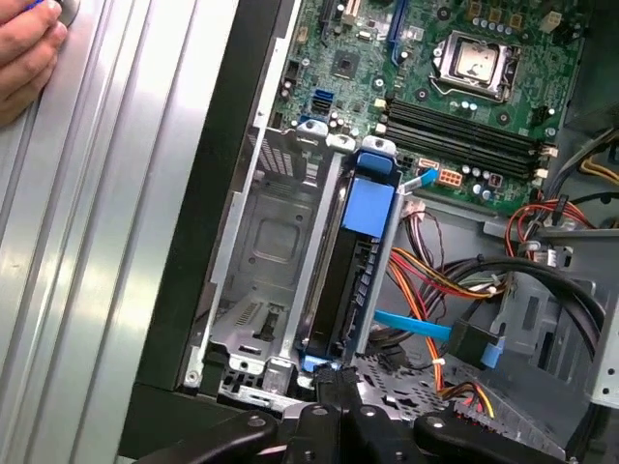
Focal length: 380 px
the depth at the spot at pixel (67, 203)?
346 millimeters.
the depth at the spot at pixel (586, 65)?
340 millimeters.
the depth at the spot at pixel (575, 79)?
342 millimeters.
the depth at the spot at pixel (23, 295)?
345 millimeters.
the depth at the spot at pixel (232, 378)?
188 millimeters.
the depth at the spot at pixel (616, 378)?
189 millimeters.
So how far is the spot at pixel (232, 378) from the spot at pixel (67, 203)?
262 millimeters.
